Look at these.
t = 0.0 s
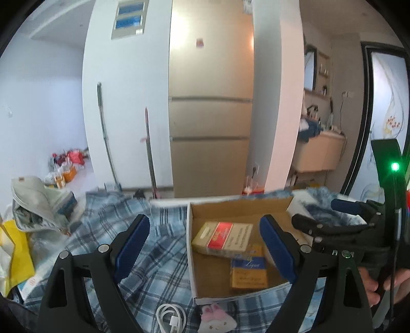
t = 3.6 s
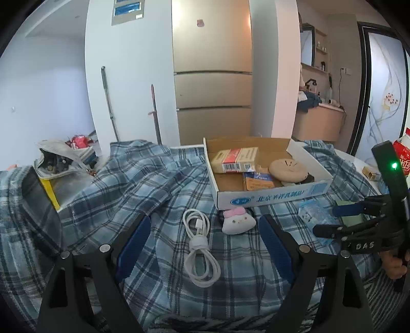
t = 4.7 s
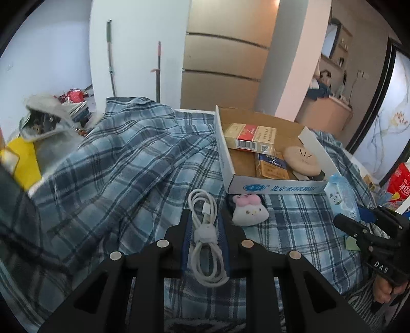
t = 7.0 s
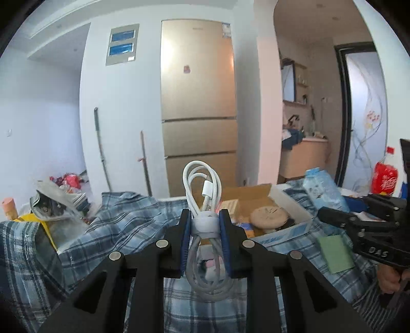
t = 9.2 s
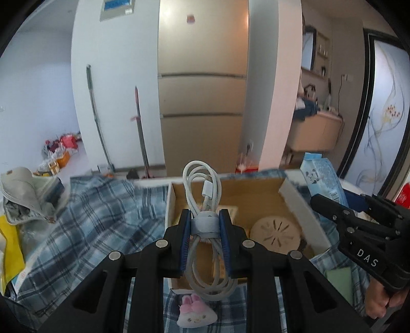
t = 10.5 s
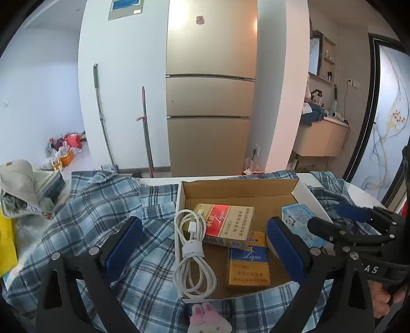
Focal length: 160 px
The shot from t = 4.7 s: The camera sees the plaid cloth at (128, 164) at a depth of 0.20m.
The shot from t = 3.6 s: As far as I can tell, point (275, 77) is 1.01m from the camera.
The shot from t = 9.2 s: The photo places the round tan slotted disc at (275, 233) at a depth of 0.21m.
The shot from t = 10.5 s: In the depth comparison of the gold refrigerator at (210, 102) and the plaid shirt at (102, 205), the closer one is the plaid shirt.
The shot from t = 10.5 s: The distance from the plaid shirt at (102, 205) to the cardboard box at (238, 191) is 0.24m.
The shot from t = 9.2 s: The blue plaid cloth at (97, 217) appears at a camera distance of 0.22m.
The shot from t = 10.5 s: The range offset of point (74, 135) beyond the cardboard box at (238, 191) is 1.64m.
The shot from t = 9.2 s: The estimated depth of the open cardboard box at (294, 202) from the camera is 0.27m.
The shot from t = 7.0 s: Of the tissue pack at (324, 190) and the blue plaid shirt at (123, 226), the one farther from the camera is the blue plaid shirt.
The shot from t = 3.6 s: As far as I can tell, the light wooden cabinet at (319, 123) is 1.22m from the camera.
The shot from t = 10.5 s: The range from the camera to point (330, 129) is 1.10m.
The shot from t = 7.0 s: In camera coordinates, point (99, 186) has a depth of 1.47m.
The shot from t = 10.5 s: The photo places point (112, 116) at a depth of 1.23m.
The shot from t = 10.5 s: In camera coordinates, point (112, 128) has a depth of 1.29m.
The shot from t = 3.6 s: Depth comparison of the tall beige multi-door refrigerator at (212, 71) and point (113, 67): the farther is point (113, 67).
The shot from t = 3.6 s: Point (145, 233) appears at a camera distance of 0.09m.
